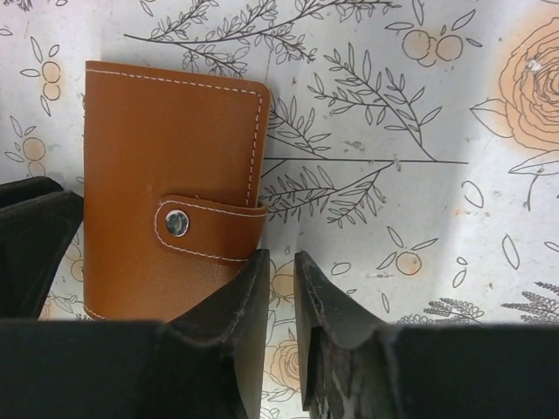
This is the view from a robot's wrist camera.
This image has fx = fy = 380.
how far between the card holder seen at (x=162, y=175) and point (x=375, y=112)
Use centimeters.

7.9 centimeters.

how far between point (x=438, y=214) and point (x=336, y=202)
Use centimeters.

3.6 centimeters.

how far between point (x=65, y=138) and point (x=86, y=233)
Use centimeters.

4.5 centimeters.

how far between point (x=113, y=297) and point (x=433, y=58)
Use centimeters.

15.0 centimeters.

